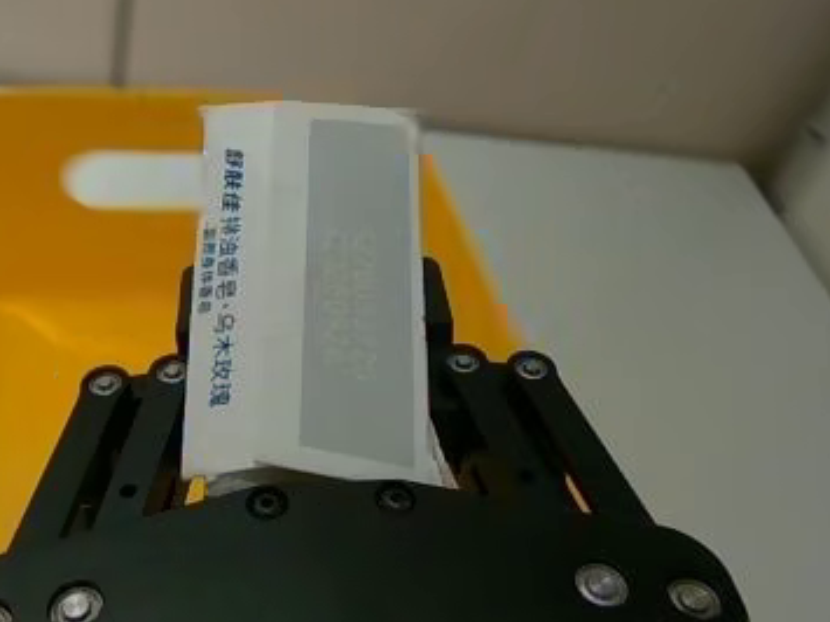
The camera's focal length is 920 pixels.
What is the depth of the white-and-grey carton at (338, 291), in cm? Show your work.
Physical size ~ 3.7 cm
Endpoints: (191, 288), (420, 293)
Apparent size = sqrt((420 - 191)**2 + (293 - 288)**2) = 229 px
Depth = focal length * physical size / apparent size = 920 * 3.7 / 229 = 14.9 cm
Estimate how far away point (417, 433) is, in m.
0.14
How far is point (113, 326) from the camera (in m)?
0.42
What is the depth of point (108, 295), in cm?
42.4
